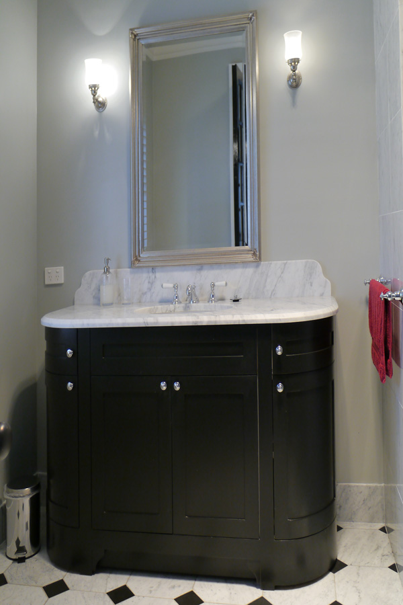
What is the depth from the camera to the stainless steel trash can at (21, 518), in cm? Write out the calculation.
Edge pixels: (21, 476), (21, 560)
True size parallel to the image plane ≈ 33.9 cm
Apparent size = 560 − 476 = 84 px
Focal length ≈ 460 px
Distance = focal length × true size / apparent size = 460 × 33.9 / 84 = 185.6 cm
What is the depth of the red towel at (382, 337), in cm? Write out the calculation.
Edge pixels: (379, 282), (381, 382)
True size parallel to the image plane ≈ 35.4 cm
Apparent size = √((381 − 379)² + (382 − 282)²) = 100 px
Distance = focal length × true size / apparent size = 460 × 35.4 / 100 = 162.8 cm
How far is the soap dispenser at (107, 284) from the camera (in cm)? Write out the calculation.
Edge pixels: (107, 257), (107, 305)
True size parallel to the image plane ≈ 22.3 cm
Apparent size = 305 − 257 = 48 px
Distance = focal length × true size / apparent size = 460 × 22.3 / 48 = 213.7 cm
